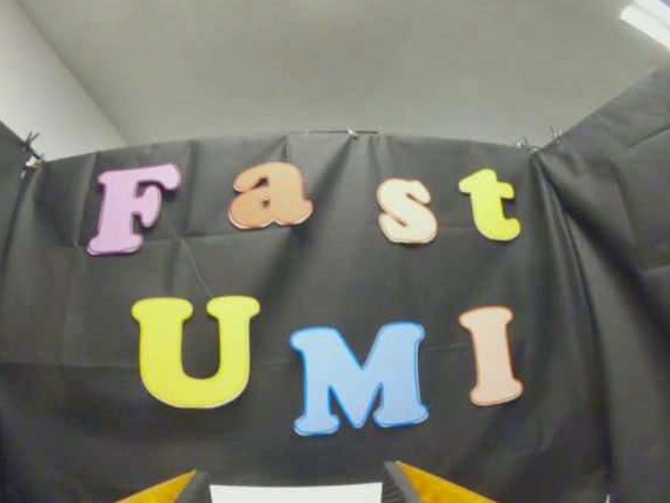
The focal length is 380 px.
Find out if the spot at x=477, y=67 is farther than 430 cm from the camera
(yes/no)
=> No
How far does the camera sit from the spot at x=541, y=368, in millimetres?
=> 984 mm
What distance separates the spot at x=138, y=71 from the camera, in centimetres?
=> 247.2 cm
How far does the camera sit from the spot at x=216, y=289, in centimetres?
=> 100.1 cm
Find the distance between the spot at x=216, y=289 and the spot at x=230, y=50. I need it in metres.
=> 2.441 m
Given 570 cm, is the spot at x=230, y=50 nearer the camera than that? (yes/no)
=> Yes
